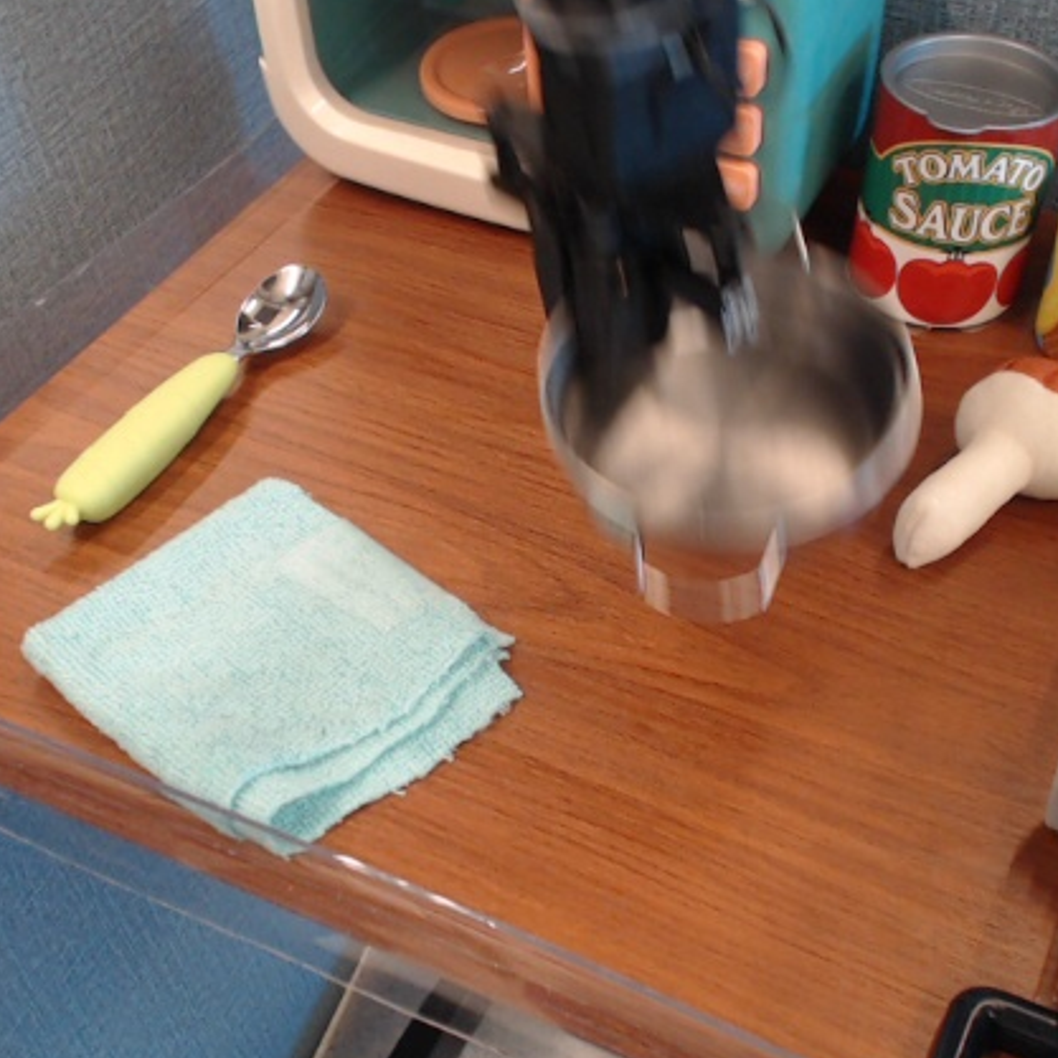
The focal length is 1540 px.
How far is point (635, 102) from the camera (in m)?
0.376
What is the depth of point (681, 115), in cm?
38.8
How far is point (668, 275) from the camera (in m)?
0.399
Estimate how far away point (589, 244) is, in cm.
41.5
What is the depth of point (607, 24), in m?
0.361
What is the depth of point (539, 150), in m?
0.412
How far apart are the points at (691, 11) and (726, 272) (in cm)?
6.2
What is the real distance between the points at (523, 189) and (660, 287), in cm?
6.2
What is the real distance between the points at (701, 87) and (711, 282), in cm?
5.0
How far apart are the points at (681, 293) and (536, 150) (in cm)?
6.0
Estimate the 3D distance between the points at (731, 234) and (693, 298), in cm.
2.0
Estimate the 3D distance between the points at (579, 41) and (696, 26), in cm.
3.5
